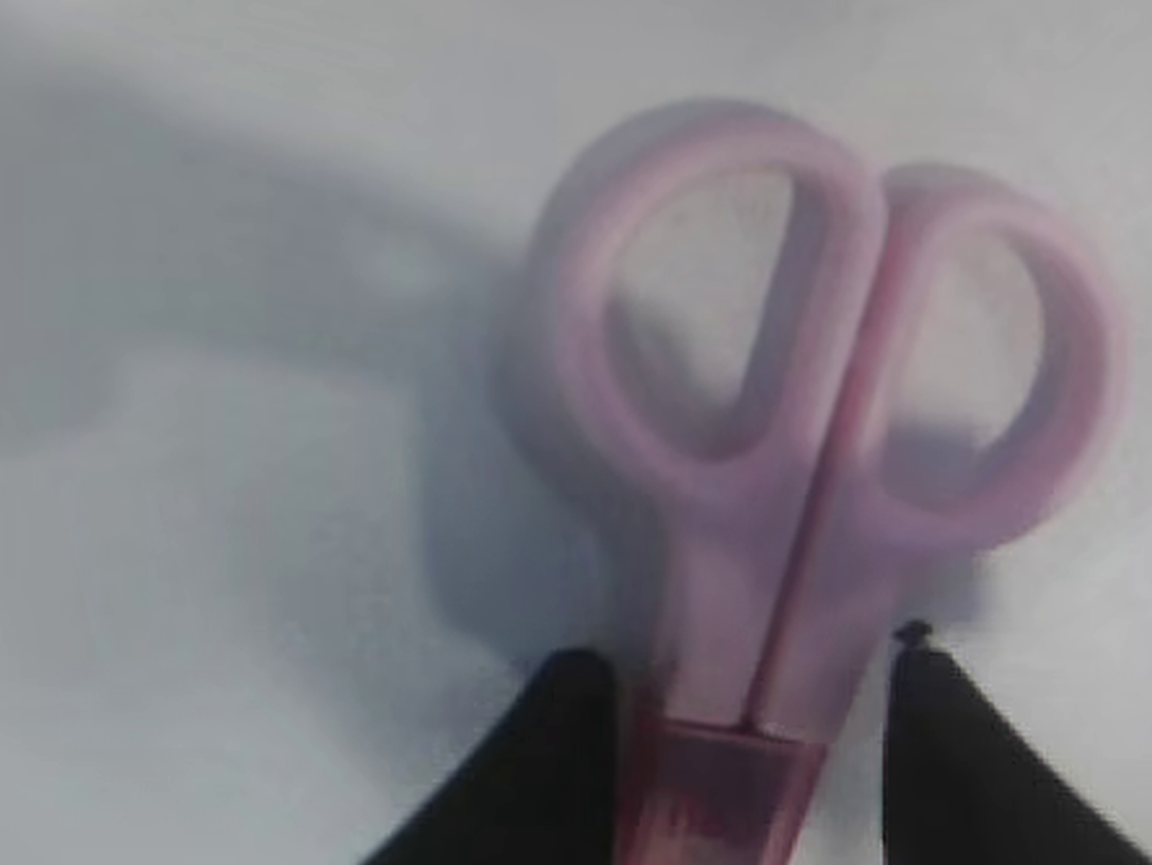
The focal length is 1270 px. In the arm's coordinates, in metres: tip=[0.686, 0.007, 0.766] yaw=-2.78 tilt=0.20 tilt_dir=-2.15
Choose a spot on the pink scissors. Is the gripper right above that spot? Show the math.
Pink scissors: pixel (798, 477)
Where the gripper would land: (747, 747)
Offset right in the image ~ 0.005 m
Offset up in the image ~ 0.026 m
Image right, in the arm's axes = (cos(yaw), sin(yaw)) = (cos(-2.78), sin(-2.78)) = (-0.935, -0.354)
Image up, in the arm's axes = (-sin(yaw), cos(yaw)) = (0.354, -0.935)
Move = offset right * image right + offset up * image up = 0.005 * (-0.935, -0.354) + 0.026 * (0.354, -0.935) = (0.005, -0.026) m
Goal = tip + move = (0.686, 0.007) + (0.005, -0.026) = (0.691, -0.019) m
Length of the move = sqrt(0.005**2 + (-0.026)**2) = 0.026 m
Lined up (within 0.02 m)? 0.026 >= 0.02, so no
